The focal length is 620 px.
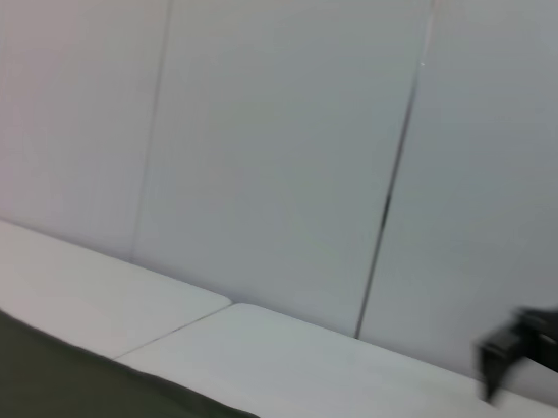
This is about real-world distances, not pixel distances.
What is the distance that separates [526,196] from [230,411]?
17.82 inches

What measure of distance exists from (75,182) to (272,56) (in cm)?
39.5

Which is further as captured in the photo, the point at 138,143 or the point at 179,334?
the point at 138,143

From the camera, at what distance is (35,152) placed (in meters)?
1.046

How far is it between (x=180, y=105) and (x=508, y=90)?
460 millimetres

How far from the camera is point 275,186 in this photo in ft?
2.936

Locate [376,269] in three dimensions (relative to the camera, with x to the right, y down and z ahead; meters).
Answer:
(0.133, 0.083, 0.852)

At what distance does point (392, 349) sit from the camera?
851 millimetres

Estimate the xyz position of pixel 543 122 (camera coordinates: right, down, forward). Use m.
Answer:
(0.318, -0.104, 0.763)

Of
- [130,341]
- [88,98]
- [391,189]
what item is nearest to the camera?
[130,341]

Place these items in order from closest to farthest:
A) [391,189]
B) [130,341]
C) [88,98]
[130,341] < [391,189] < [88,98]

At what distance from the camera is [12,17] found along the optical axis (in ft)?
3.395

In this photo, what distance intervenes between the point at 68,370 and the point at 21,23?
67.0 centimetres

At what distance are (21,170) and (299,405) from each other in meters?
0.686

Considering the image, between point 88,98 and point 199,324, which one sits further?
point 88,98

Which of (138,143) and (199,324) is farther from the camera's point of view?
(138,143)

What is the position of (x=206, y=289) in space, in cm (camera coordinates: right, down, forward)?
(-11.2, 12.4, 94.9)

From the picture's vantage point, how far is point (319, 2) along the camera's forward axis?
848 mm

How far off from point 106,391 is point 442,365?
0.457m

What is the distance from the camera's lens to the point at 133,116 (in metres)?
0.970

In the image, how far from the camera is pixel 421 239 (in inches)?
32.57

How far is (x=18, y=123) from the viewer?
1052 mm

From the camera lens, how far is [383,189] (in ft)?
2.754
